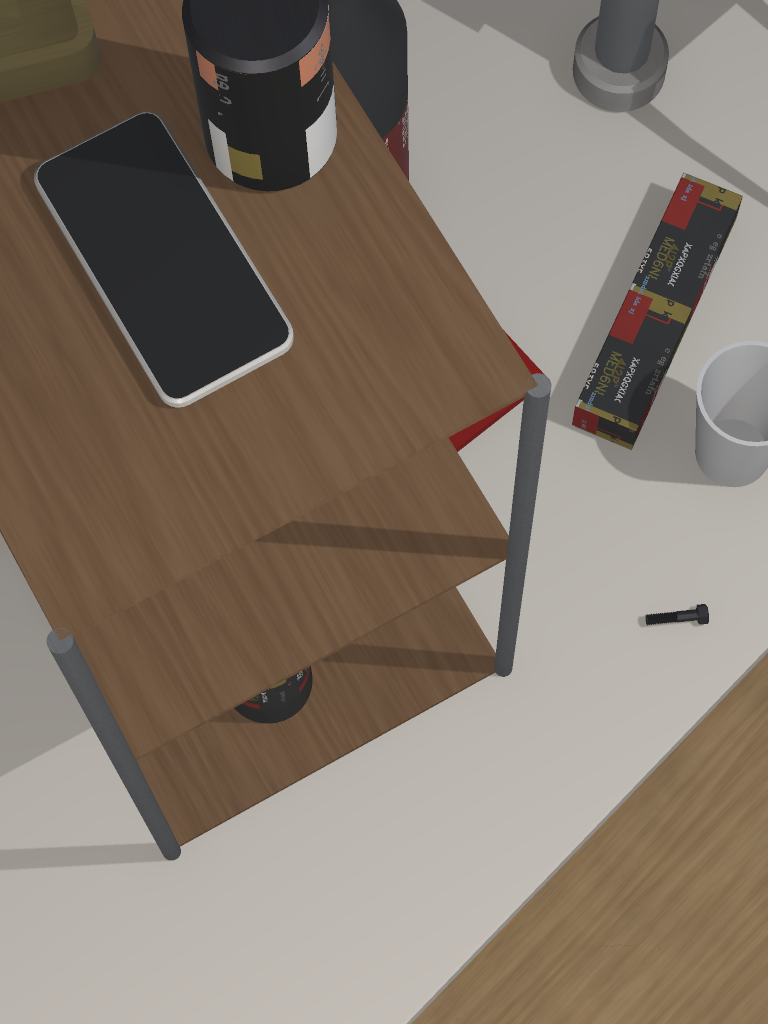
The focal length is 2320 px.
> The can at (x=263, y=87) — depth?
1.0 meters.
> Distance of the phone at (x=163, y=259) relative to the box at (x=656, y=311)?
0.6 meters.
> Is the distance from the camera to the phone at (x=163, y=259) smaller than the distance from the camera to the box at (x=656, y=311)? True or false?
True.
> Which is more close to camera, the surface at (x=291, y=140) or the cup at (x=734, y=413)?
The surface at (x=291, y=140).
> How far into the scene is the surface at (x=571, y=931), counting from the camera?
2.5 meters.
> Which sits further from the lens, the surface at (x=275, y=589) or the surface at (x=611, y=96)?
The surface at (x=611, y=96).
> Tell me how far it is between the cup at (x=734, y=413) and the can at (x=263, y=87).
0.7 meters.
